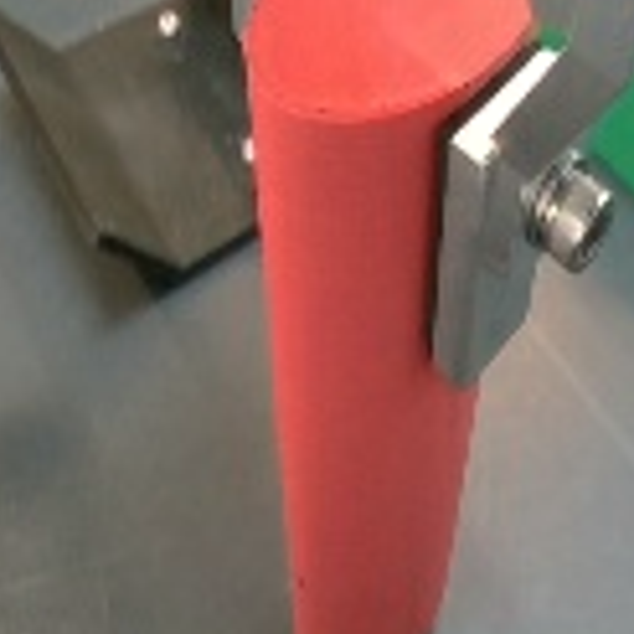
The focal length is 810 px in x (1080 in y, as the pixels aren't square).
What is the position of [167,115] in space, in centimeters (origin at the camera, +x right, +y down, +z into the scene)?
(-6.3, -6.3, 34.9)

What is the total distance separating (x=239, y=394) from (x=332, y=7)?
0.554 ft

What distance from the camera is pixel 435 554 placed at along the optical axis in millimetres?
208

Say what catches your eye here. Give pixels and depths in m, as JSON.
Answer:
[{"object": "peg", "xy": [368, 311], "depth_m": 0.146}]

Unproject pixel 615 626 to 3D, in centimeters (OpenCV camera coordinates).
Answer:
(9.3, 7.2, 24.2)

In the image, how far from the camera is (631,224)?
0.324 m

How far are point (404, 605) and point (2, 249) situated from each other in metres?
0.201

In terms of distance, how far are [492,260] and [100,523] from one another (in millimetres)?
176

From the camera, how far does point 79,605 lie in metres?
0.249

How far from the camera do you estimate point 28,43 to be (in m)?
0.348

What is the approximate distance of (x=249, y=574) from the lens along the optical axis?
253 millimetres

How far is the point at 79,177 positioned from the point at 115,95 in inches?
2.88

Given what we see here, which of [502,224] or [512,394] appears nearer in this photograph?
[502,224]

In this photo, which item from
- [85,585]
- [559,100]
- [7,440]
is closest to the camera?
[559,100]

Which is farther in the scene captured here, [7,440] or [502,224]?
[7,440]

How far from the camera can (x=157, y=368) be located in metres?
0.294

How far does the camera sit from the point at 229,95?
1.164ft

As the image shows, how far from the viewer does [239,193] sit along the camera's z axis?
32.7 cm
